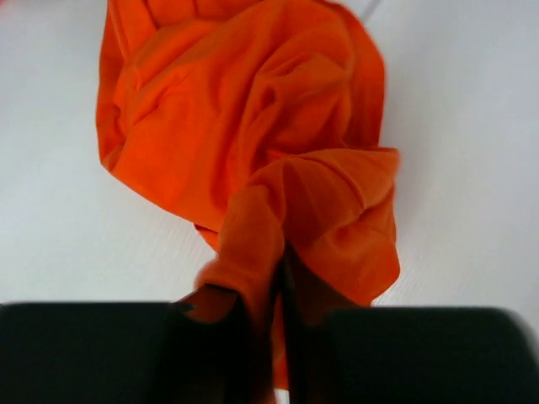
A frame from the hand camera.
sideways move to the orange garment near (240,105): Left by 2.2 centimeters
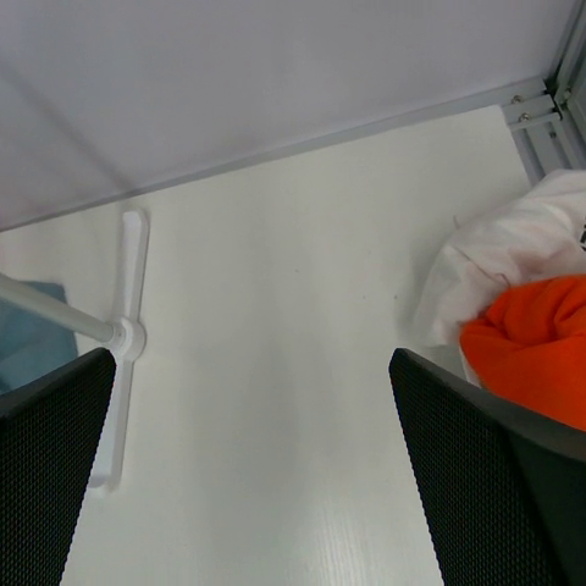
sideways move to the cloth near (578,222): Right by 28.7 centimeters
